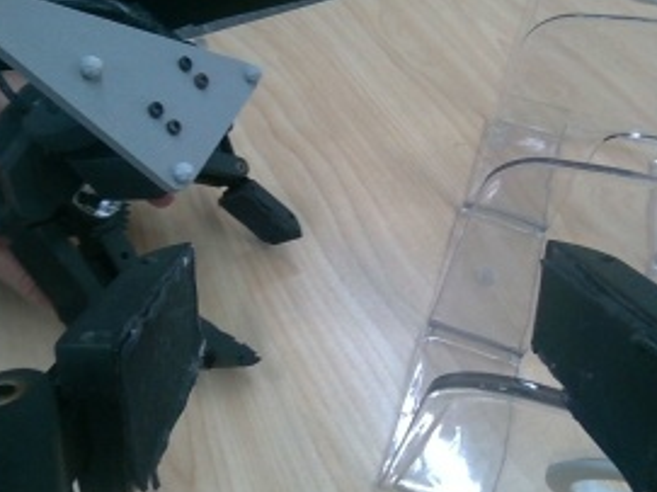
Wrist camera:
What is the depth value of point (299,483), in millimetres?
221 mm

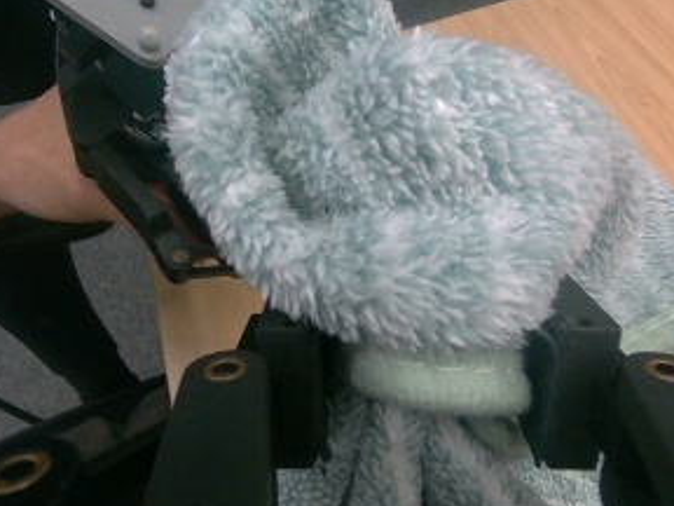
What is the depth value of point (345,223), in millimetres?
83 mm

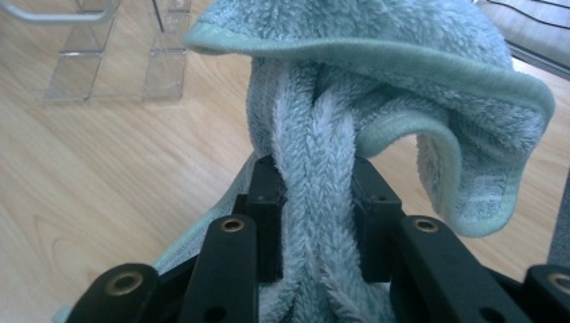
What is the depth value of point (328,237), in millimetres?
83 mm

